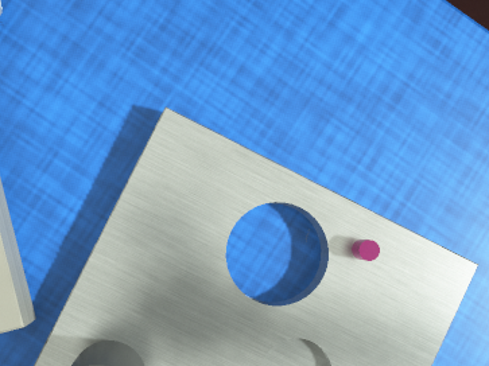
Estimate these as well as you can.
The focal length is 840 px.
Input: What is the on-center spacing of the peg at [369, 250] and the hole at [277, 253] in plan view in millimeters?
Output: 32
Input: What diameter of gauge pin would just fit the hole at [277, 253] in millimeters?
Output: 39
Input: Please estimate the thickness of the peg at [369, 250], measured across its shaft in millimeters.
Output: 8
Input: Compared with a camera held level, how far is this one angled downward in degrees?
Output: 84
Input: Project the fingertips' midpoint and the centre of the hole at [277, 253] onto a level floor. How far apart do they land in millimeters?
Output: 36
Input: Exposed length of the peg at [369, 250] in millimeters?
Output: 13
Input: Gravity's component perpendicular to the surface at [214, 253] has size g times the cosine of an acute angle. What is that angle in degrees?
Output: 0
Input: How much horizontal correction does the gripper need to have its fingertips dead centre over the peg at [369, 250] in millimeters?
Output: 59
